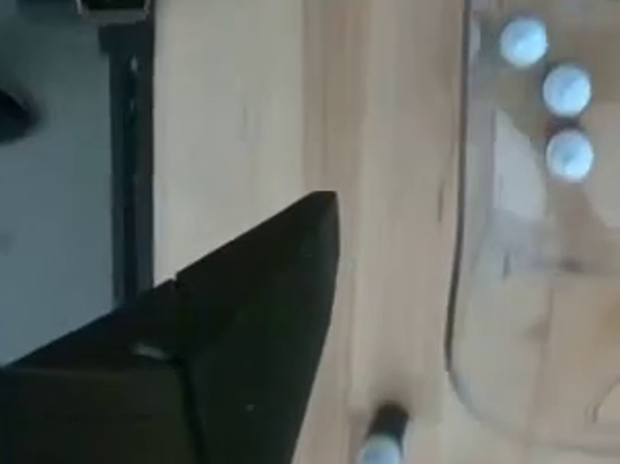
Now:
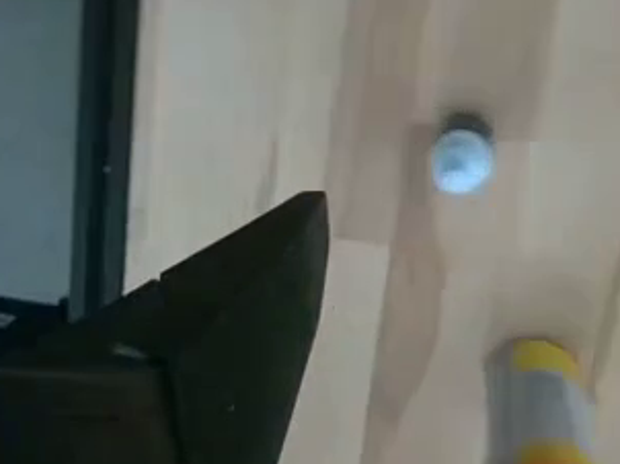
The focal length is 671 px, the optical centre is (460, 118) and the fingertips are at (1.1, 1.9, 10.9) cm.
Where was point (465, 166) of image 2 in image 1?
out of view
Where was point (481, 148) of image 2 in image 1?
[392, 455]
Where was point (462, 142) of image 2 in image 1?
[378, 454]
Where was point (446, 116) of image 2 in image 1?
[376, 406]
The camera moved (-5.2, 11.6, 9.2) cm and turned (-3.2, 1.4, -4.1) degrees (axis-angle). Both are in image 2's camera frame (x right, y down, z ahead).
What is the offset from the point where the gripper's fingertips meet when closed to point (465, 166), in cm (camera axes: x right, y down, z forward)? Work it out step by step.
In image 1: out of view, so can't triangulate
Estimated depth ≈ 19.4 cm
Right of the camera = (x - centre x) * depth / focal length = (465 - 460) * 19.4 / 671 = 0.1 cm
Down from the camera = (y - centre y) * depth / focal length = (166 - 118) * 19.4 / 671 = 1.4 cm
Offset = (right, down, depth) - fingertips = (0.1, 1.4, 19.4) - (1.1, 1.9, 10.9) = (-1.0, -0.5, 8.5) cm
Between the fingers? no
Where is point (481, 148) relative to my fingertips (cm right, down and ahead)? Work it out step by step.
In image 1: (392, 455)
Lens distortion: small
Corrected for the turn = (392, 455) rotated by (3.2, -1.4, 4.1) degrees = (355, 404)
Disparity in y = 404 - 148 = 256 px
Pixels from centre = 404 - 118 = 286 px
Depth = (focal length * move down - pixels from centre * move ahead) / disparity = (671 * 11.6 - 286 * 9.2) / 256 = (7783.6 - 2631.2) / 256 = 5152.4 / 256 = 20.1 cm
Right of the camera = (x - centre x) * depth / focal length = (481 - 460) * 20.1 / 671 = 0.6 cm
Down from the camera = (y - centre y) * depth / focal length = (148 - 118) * 20.1 / 671 = 0.9 cm
Offset = (right, down, depth) - fingertips = (0.6, 0.9, 20.1) - (1.1, 1.9, 10.9) = (-0.5, -1.0, 9.2) cm
Between the fingers? no
